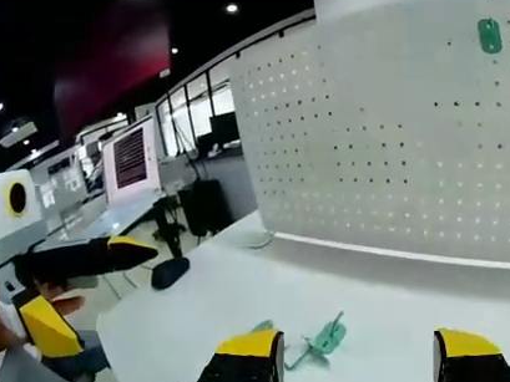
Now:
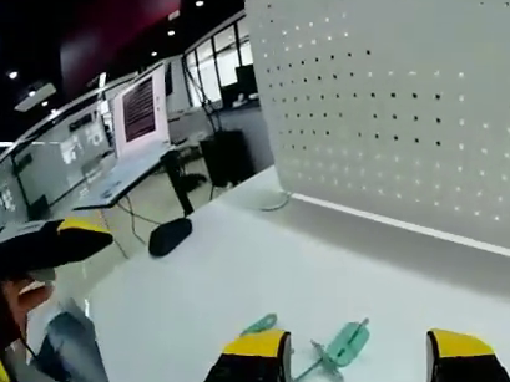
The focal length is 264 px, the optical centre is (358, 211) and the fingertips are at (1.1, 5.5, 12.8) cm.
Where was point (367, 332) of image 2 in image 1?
[343, 325]
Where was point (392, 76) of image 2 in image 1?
[356, 130]
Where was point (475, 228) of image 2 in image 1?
[441, 246]
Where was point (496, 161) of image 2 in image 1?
[452, 190]
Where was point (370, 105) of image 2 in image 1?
[339, 155]
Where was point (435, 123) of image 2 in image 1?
[395, 165]
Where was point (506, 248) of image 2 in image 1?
[469, 259]
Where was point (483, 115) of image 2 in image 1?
[435, 154]
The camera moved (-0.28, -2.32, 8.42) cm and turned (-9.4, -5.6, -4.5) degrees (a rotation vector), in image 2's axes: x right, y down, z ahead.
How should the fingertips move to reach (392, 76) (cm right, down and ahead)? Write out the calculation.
Match in image 1: (356, 130)
Lens distortion: too large to triangulate
Depth by eye ≈ 25.8 cm
Right of the camera ≈ 3.7 cm
Down from the camera ≈ -14.7 cm
From the fingertips = (right, down, depth) - fingertips = (3.7, -14.7, 25.8) - (1.1, 5.5, 12.8) = (2.6, -20.2, 13.0) cm
Is that point where the fingertips would close? no
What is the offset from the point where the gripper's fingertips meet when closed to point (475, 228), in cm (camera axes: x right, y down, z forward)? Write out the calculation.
Match in image 1: (441, 246)
Lens distortion: too large to triangulate
Depth by eye ≈ 29.6 cm
Right of the camera ≈ 14.1 cm
Down from the camera ≈ 2.1 cm
From the fingertips = (right, down, depth) - fingertips = (14.1, 2.1, 29.6) - (1.1, 5.5, 12.8) = (13.0, -3.4, 16.8) cm
Is that point where the fingertips would close? no
